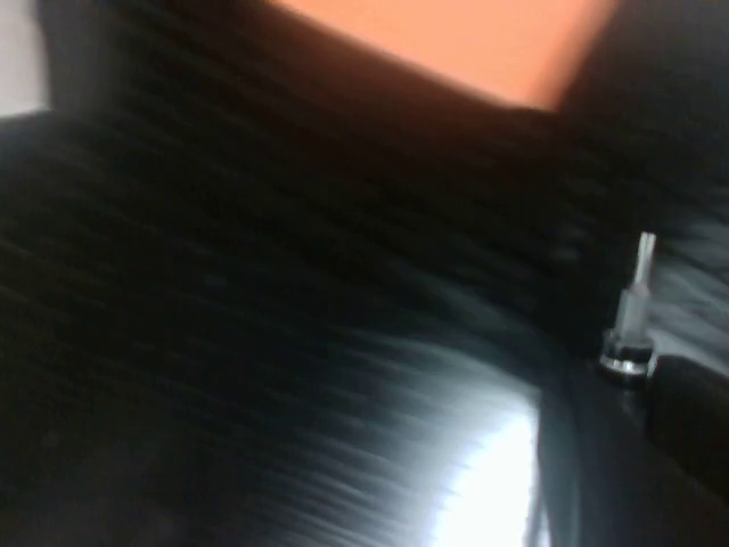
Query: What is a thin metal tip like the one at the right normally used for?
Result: It's unclear what this part is, but slim metal tips like it are often used for probing, connecting or driving small parts.
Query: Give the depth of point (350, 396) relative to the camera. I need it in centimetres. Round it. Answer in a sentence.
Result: The camera's distance to point (350, 396) comes out to 13cm.
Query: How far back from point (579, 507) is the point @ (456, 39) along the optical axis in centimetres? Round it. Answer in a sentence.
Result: Relative to the camera, the point @ (456, 39) is deeper than point (579, 507) by 3cm.
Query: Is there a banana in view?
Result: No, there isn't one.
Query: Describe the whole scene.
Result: The view is blurry and mostly filled by a dark, ridged surface with a bright white glare near the bottom. A small, thin metallic tip stands up at the right, and a blurred orange area shows at the top. A patch of pale grey is visible in the upper left corner.
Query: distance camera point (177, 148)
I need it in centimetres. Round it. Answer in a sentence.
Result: Measured from the camera, point (177, 148) is 11cm away.
